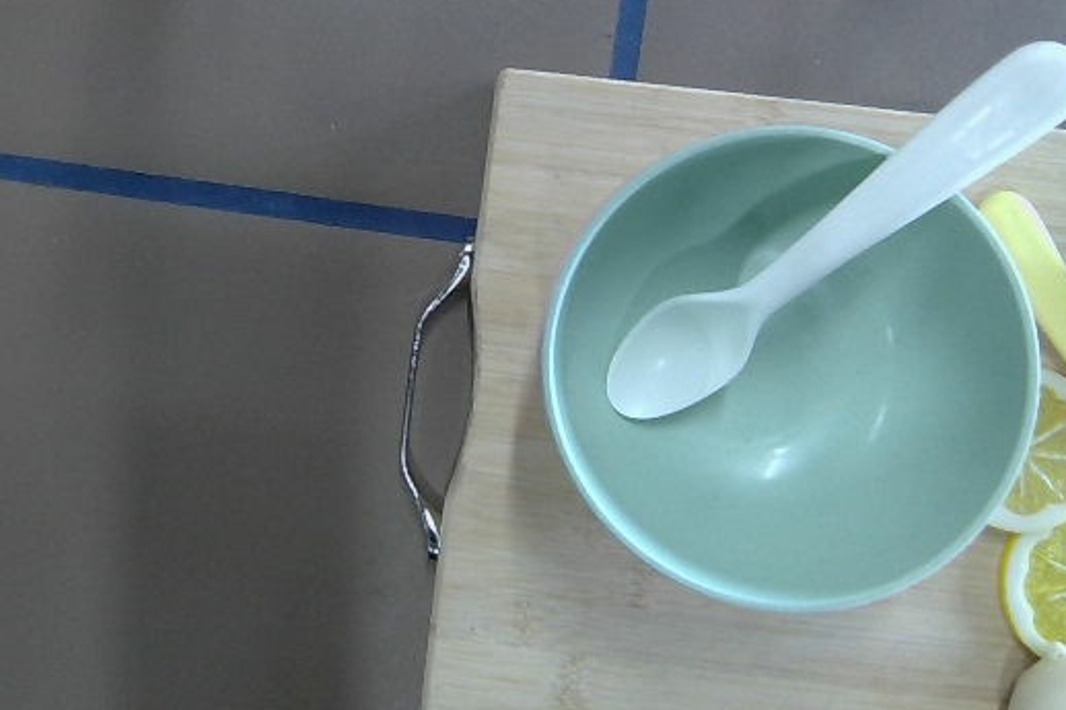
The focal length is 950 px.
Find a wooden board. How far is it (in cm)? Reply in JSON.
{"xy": [562, 645], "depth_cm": 33.7}
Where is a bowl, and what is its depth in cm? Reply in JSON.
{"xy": [865, 445], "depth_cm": 29.9}
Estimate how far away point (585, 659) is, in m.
0.336
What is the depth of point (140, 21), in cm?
36.1
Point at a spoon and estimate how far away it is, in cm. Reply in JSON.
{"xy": [690, 342], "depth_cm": 30.2}
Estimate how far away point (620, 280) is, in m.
0.302
